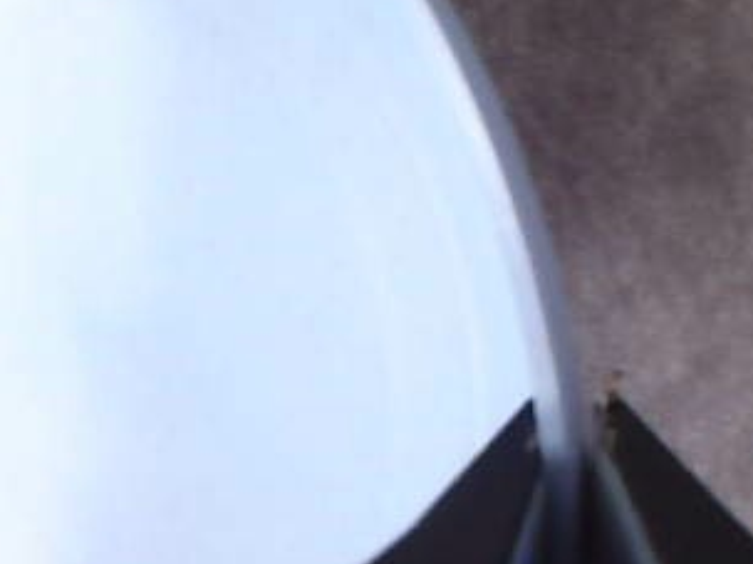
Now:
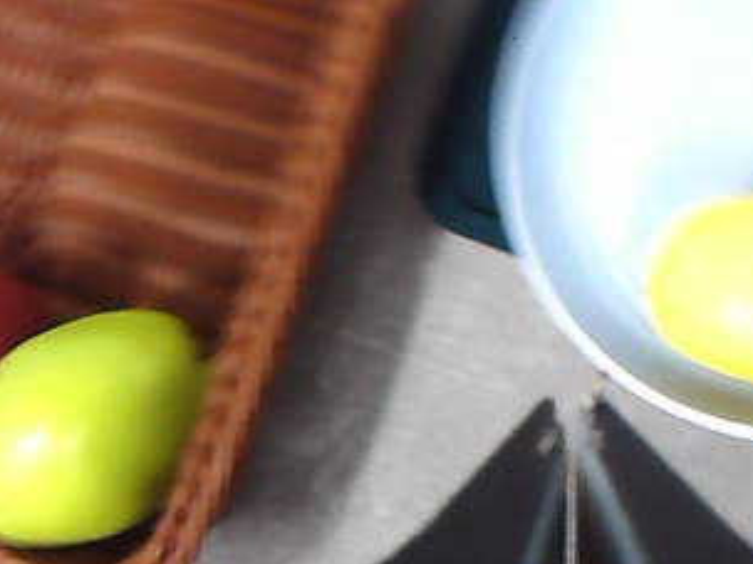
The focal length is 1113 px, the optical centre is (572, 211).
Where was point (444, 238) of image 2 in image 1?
out of view
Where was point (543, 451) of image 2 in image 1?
on the gripper
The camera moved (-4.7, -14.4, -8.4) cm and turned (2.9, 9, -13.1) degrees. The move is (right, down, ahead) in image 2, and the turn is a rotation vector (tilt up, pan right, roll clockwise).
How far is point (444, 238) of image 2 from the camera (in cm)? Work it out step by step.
Match in image 1: out of view, so can't triangulate
Depth ~ 40.0 cm
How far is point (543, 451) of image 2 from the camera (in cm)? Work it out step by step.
Match in image 1: it moves with the camera, so can't triangulate
Depth ~ 11.2 cm
